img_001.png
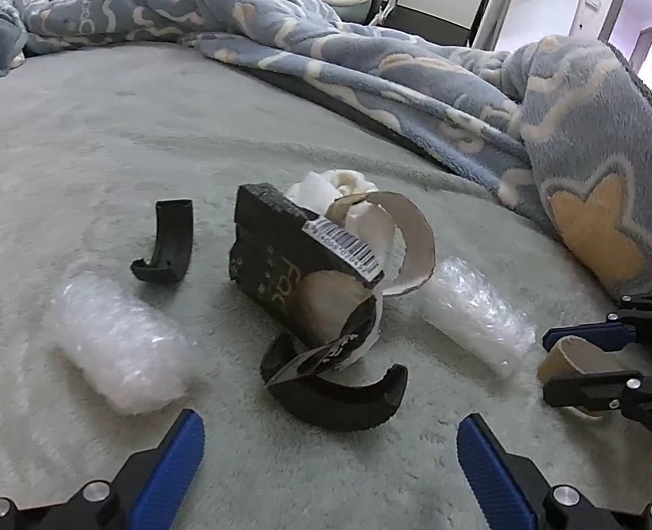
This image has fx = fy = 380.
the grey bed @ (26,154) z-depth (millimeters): 242
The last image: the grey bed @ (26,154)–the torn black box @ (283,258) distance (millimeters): 284
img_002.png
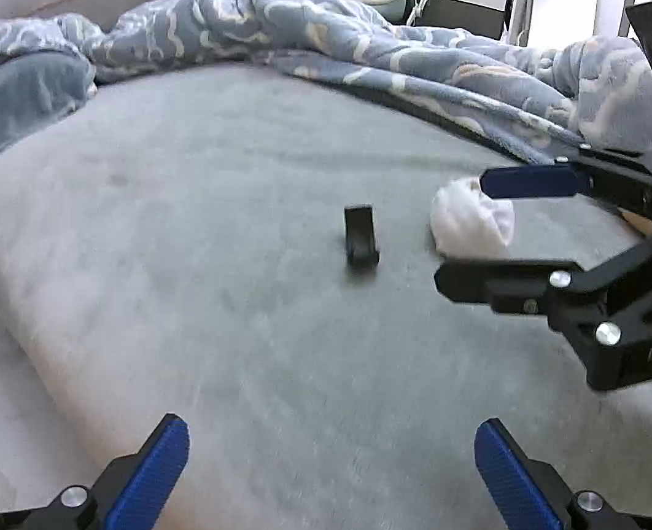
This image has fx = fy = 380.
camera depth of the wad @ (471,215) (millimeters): 238
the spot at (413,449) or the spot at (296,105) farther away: spot at (296,105)
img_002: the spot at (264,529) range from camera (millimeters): 139
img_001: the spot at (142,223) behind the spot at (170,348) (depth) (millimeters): 88
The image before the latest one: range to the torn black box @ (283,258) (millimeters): 140
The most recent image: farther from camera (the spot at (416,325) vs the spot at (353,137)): spot at (353,137)
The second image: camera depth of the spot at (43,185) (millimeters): 366
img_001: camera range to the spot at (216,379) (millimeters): 137
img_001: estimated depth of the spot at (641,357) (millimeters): 209
